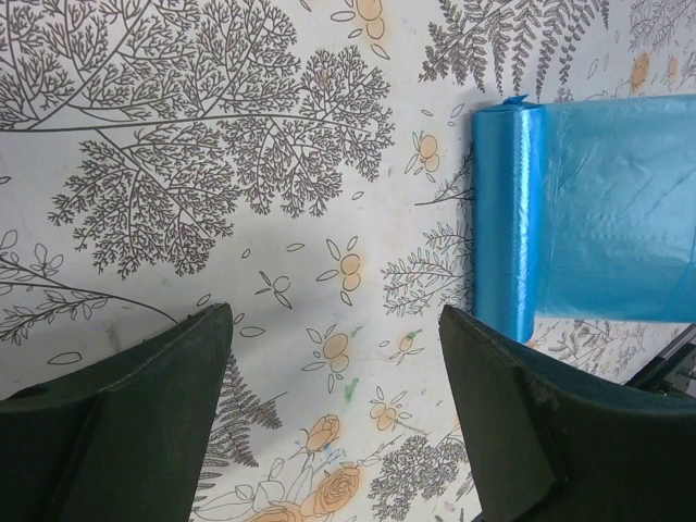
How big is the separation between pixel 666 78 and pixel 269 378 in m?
0.32

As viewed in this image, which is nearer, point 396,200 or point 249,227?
point 249,227

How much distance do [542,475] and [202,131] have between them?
124 mm

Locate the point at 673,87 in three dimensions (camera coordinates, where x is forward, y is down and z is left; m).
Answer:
(0.292, -0.123, -0.232)

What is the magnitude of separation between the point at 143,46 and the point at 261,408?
0.436ft

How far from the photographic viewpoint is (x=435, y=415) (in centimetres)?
24.1

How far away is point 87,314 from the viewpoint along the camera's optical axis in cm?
12.7

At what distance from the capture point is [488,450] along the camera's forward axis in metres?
0.10

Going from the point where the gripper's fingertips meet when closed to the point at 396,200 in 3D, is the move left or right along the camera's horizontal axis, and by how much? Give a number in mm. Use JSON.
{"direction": "right", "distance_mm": 26}

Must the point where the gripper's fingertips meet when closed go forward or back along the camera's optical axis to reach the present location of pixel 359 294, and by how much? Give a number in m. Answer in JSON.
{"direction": "forward", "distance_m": 0.035}

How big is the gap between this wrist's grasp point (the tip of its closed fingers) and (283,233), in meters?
0.04

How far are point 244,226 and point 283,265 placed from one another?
22 millimetres

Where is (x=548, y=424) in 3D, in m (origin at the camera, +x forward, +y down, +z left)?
(0.075, 0.028, -0.037)

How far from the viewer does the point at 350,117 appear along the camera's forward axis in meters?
0.16

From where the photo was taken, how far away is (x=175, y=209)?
0.13 meters

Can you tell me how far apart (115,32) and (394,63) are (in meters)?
0.10

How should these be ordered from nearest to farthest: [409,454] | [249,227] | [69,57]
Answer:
[69,57] < [249,227] < [409,454]

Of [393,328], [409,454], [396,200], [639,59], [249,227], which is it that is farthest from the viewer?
[639,59]

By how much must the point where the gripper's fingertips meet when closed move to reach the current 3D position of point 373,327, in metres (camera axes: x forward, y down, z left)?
(0.046, 0.011, -0.017)

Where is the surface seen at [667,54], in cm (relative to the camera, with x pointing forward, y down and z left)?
(27.6, -13.7, -21.4)

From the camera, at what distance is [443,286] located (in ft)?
0.70

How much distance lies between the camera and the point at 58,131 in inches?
4.36

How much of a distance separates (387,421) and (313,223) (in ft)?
0.38

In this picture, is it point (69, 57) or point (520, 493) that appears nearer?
point (520, 493)

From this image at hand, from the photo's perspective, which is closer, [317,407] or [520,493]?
[520,493]

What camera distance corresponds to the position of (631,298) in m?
0.20

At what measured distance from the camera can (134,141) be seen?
121 millimetres
